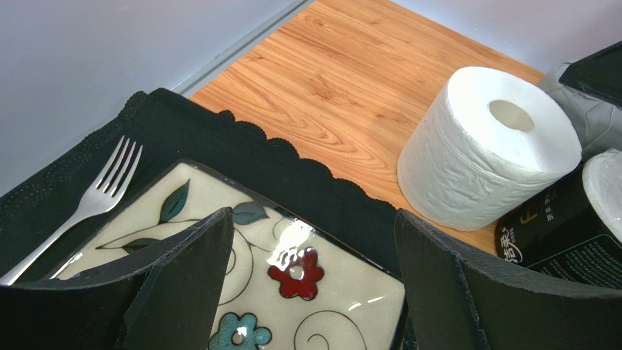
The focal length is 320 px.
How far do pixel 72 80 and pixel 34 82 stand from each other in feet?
0.098

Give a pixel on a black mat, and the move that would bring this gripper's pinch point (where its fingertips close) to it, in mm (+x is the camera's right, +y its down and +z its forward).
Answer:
(278, 175), offset (-32, -21, 129)

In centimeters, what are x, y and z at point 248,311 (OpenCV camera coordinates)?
(-4.5, 9.0, 21.1)

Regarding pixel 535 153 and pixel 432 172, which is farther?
pixel 432 172

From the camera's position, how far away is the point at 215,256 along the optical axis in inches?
4.69

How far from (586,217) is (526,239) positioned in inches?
2.10

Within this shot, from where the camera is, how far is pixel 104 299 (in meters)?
0.056

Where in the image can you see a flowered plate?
[336,292]

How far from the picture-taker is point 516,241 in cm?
26.9

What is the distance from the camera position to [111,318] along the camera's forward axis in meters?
0.058

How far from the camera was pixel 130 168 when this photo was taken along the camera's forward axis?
0.822ft

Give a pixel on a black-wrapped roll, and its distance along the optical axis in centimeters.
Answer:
(554, 234), 23.5 centimeters

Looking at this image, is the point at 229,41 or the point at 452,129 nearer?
the point at 452,129

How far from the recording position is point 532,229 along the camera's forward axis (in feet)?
0.838

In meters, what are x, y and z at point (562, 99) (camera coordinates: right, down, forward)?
(0.206, -0.065, 0.260)

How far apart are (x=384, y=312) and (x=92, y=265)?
0.197 metres

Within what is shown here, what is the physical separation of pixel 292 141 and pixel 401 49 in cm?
24.5

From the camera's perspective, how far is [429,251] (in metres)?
0.104

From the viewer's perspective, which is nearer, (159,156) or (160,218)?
(160,218)

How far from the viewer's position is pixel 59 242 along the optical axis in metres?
0.218
